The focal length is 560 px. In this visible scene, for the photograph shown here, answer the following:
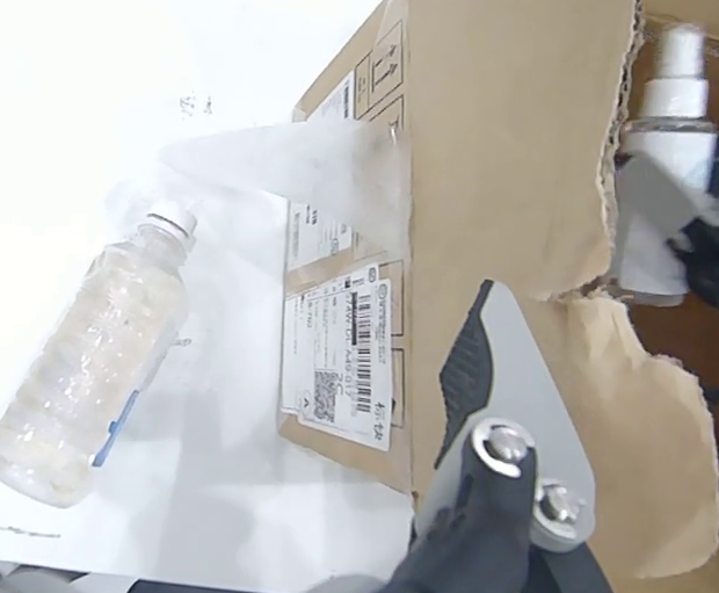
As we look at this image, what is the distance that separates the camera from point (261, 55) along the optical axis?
39.5 cm

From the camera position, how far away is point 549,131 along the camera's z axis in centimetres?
15.2

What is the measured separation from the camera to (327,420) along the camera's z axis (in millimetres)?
305

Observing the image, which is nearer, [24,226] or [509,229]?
[509,229]

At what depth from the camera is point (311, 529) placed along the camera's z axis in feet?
1.268

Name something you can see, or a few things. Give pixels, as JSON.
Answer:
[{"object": "clear plastic water bottle", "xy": [95, 367]}, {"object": "crumpled clear plastic sheet", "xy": [287, 157]}]

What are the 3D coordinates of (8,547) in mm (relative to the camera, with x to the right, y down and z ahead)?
(-204, 154, 295)

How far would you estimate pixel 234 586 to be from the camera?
1.176ft

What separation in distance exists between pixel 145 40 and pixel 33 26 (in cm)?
7.8

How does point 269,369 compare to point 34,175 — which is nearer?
point 34,175

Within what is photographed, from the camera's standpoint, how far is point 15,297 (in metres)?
0.305

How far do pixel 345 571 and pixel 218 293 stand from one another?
20.7cm

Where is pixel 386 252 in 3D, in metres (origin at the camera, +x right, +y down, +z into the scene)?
(0.011, -0.019, 0.251)

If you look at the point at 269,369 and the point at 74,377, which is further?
the point at 269,369

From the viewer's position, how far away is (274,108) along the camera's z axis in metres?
0.396

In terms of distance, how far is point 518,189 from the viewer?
0.159m

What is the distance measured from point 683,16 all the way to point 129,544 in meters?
0.429

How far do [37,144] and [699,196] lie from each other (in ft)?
1.206
